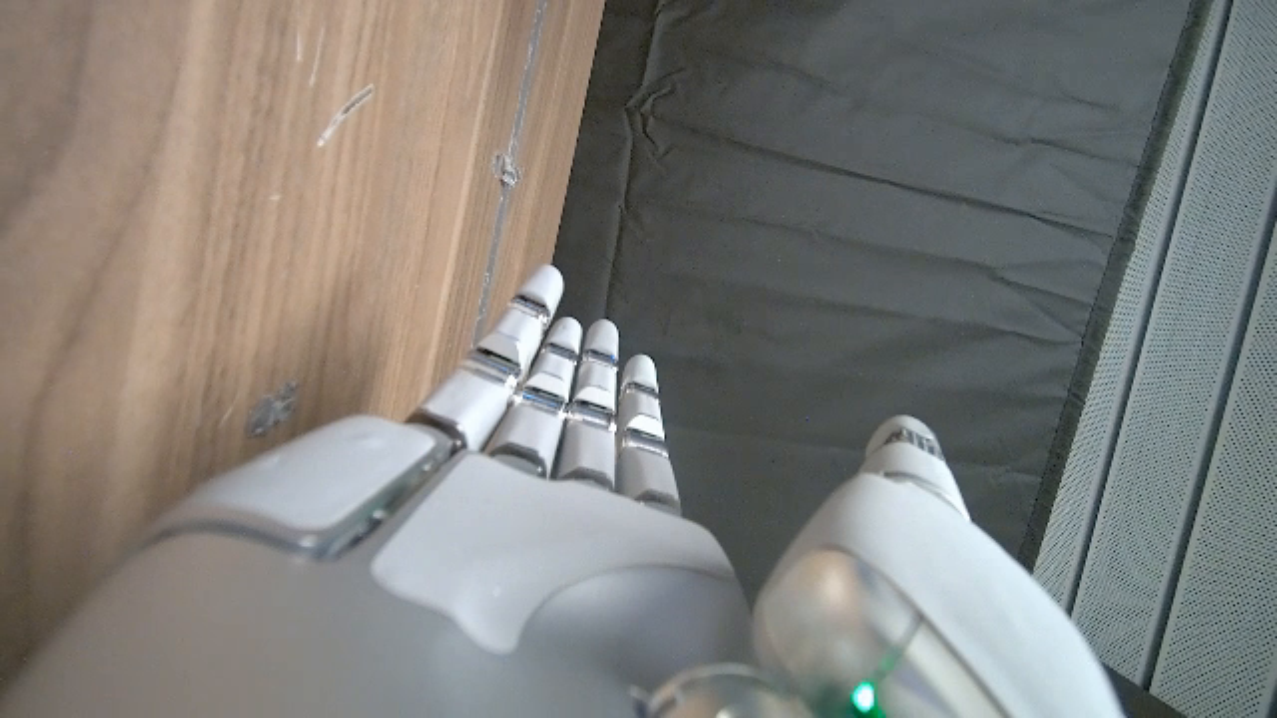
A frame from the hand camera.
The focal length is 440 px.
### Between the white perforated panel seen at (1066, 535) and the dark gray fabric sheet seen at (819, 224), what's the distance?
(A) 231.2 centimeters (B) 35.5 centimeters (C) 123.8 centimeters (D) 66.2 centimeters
(C)

